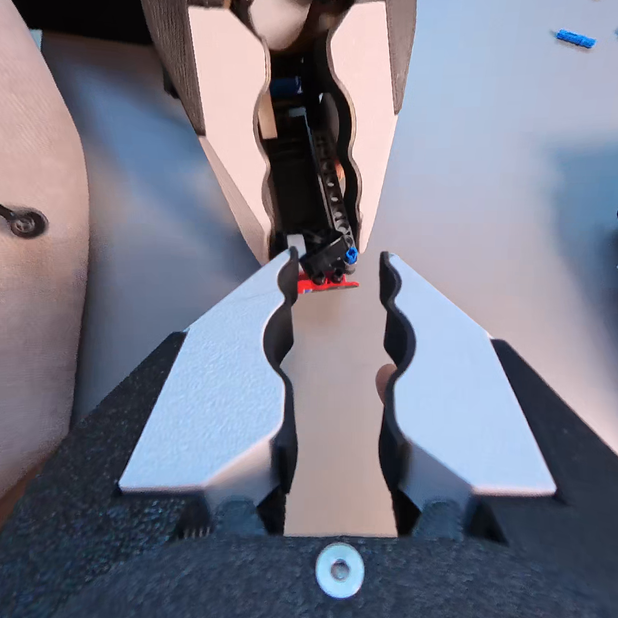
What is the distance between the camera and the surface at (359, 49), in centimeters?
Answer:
14.9 centimeters
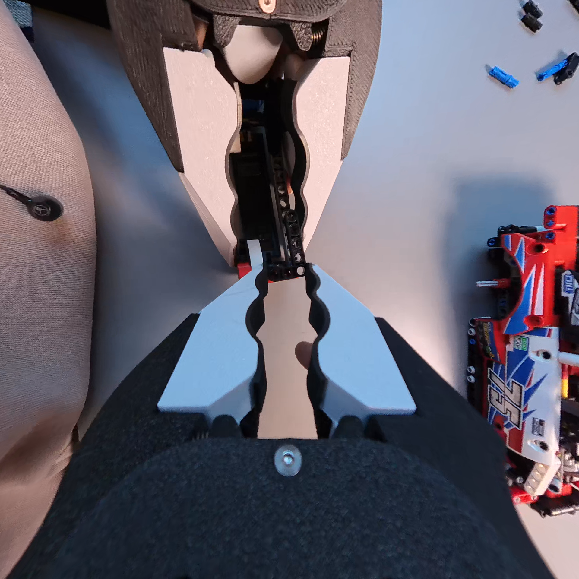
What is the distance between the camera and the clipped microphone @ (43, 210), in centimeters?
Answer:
11.7 centimeters
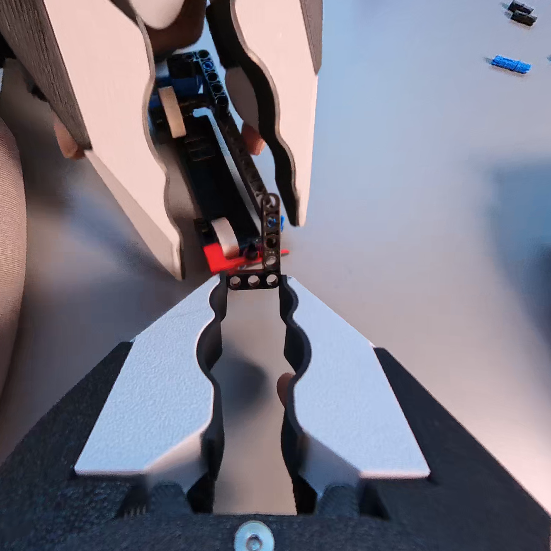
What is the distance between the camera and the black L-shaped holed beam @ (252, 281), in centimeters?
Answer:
14.7 centimeters
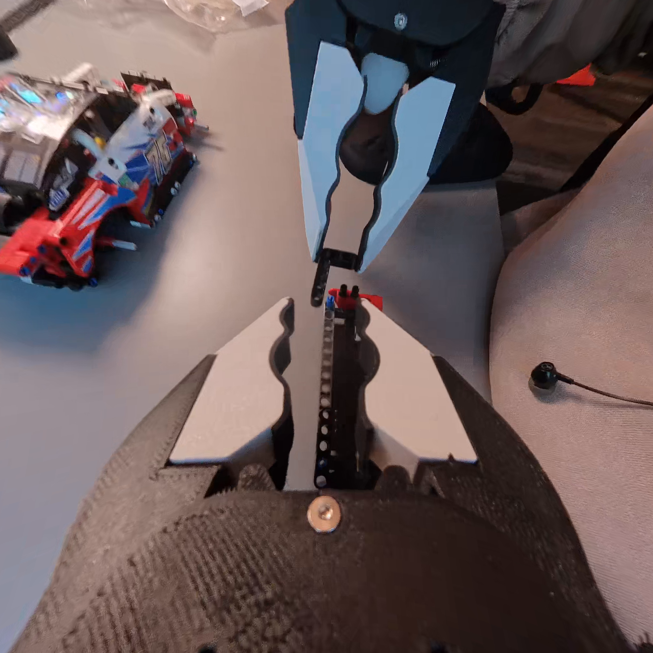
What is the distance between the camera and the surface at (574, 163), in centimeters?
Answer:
145.7 centimeters
